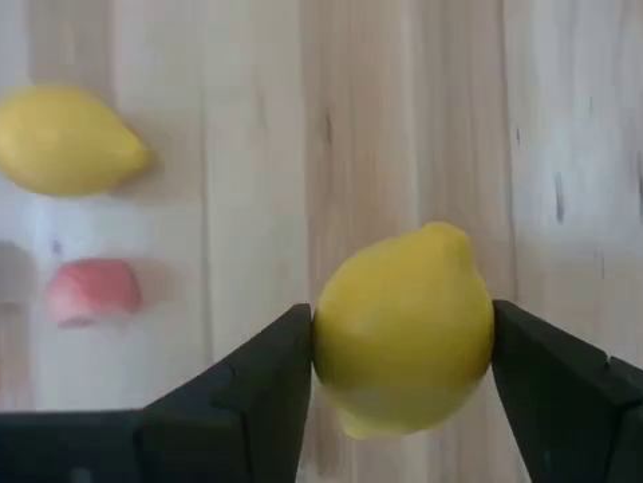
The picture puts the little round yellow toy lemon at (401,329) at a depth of 0.088 m.
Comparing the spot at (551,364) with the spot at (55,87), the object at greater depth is the spot at (55,87).
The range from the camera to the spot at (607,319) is 0.141 m.
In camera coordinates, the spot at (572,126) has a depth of 0.145 m.
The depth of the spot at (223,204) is 0.185 m.
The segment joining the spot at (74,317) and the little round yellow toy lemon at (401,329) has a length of 0.142 m.
